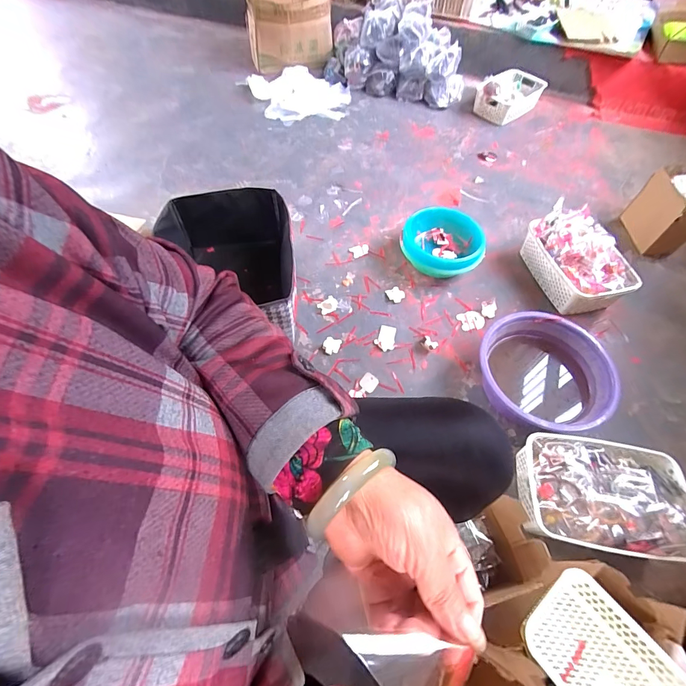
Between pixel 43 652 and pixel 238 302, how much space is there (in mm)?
227

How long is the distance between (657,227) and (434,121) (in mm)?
916

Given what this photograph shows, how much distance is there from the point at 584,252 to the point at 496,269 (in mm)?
221

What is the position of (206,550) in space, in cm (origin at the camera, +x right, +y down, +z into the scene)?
(-7.5, 11.4, 19.8)

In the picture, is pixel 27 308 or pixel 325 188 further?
pixel 325 188

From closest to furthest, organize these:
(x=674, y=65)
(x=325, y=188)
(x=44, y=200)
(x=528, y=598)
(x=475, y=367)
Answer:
1. (x=44, y=200)
2. (x=528, y=598)
3. (x=475, y=367)
4. (x=325, y=188)
5. (x=674, y=65)

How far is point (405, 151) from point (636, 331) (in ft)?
3.260

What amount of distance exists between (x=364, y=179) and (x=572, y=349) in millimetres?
878

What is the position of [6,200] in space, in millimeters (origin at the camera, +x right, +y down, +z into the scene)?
(-144, -61, 155)

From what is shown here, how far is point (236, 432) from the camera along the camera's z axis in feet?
0.865

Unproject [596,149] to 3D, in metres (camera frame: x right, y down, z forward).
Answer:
(1.024, -0.783, 1.458)

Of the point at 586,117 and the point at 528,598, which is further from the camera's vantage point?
the point at 586,117

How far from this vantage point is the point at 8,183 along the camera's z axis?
0.156 m

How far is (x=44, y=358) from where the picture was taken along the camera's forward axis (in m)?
0.158

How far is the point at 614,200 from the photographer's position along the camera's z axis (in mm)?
1269

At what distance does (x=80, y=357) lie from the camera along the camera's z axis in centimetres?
17.0

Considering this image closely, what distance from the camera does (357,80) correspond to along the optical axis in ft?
5.122

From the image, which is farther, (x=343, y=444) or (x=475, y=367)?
(x=475, y=367)

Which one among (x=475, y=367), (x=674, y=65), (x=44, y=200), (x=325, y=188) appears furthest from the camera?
(x=674, y=65)

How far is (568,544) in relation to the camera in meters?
0.660

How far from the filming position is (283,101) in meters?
1.586

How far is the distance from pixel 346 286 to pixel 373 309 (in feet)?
0.354

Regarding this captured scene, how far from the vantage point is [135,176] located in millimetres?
1273
